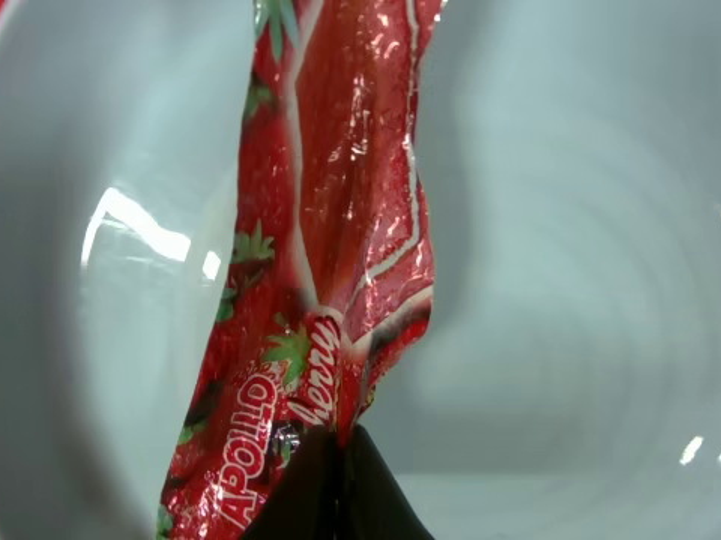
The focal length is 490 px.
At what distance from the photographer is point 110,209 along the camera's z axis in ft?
0.294

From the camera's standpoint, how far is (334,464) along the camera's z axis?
0.079 meters

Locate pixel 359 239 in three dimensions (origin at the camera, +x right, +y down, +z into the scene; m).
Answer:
(0.000, -0.005, 0.080)

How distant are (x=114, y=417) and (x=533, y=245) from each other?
0.090 metres

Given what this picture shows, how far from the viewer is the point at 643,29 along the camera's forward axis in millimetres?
80

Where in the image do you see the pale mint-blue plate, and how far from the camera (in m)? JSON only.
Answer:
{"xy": [582, 270], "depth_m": 0.086}

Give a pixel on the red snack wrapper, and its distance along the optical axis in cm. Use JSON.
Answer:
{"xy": [328, 270], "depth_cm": 8.2}

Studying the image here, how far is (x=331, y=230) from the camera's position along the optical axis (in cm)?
8.1

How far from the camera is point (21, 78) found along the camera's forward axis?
7.2 cm

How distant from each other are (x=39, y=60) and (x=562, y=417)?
10.8 centimetres

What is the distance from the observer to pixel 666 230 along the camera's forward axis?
0.083 metres

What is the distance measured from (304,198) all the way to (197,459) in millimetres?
52

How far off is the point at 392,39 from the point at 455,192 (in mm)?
27

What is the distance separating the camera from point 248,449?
8.7 centimetres

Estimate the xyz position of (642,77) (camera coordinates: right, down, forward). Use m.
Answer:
(0.046, -0.031, 0.081)

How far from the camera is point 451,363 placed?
0.305ft
